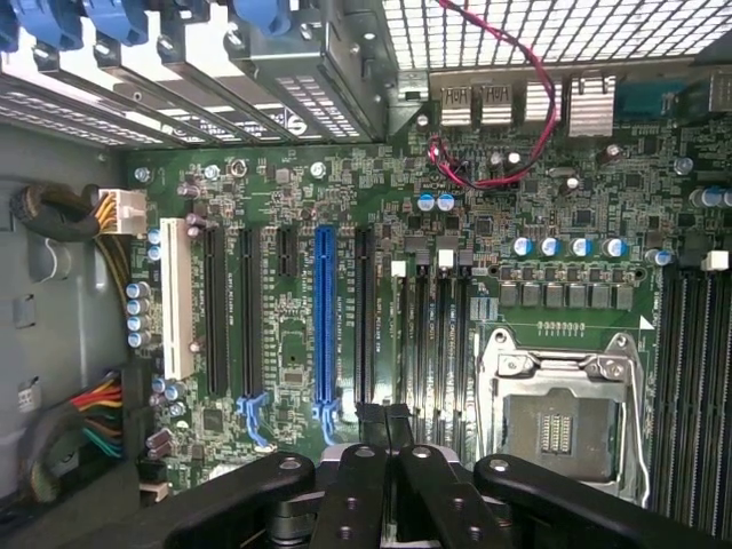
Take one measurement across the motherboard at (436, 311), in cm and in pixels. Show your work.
Physical size ≈ 27.4 cm
Edge pixels: (128, 311), (667, 311)
Apparent size = 667 - 128 = 539 px
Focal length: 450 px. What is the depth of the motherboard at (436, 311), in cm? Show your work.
Depth = focal length × physical size / apparent size = 450 × 27.4 / 539 = 22.9 cm
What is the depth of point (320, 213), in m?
0.23
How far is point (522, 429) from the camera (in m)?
0.22
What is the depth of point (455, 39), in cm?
15.6
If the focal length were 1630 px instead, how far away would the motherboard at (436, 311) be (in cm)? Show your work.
Depth = focal length × physical size / apparent size = 1630 × 27.4 / 539 = 82.9 cm
